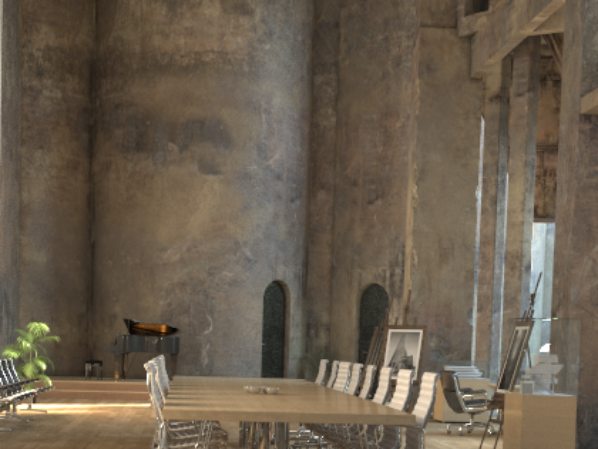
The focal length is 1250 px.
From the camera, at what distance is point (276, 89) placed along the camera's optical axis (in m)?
28.4

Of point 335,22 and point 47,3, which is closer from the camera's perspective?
point 47,3

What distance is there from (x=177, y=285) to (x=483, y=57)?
950cm

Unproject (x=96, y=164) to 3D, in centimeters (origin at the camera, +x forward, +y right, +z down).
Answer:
(2898, -461, -132)

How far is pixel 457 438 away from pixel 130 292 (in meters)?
12.6

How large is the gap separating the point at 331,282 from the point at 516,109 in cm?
968

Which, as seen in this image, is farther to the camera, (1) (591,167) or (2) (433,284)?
(2) (433,284)

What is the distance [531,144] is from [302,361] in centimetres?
1007

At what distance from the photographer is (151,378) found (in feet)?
26.7

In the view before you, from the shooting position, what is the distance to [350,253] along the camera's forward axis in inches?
1139

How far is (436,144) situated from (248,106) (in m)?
7.43

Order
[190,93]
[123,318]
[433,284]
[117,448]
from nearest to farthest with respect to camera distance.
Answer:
1. [117,448]
2. [433,284]
3. [123,318]
4. [190,93]

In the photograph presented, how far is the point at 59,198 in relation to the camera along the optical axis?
28045 mm

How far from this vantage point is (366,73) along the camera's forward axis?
2907 centimetres

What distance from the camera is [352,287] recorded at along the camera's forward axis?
28782 mm

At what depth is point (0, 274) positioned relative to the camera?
24.5m

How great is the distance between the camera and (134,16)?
2828 centimetres

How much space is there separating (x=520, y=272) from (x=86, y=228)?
1187 centimetres

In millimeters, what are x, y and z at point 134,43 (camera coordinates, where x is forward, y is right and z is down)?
(28217, -3584, -3852)

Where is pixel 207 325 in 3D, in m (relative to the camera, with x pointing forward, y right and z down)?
(27.29, -2.00, 2.19)

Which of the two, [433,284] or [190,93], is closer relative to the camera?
[433,284]

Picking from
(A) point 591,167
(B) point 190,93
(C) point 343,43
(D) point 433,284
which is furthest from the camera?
(C) point 343,43

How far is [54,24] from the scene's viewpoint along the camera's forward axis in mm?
28253
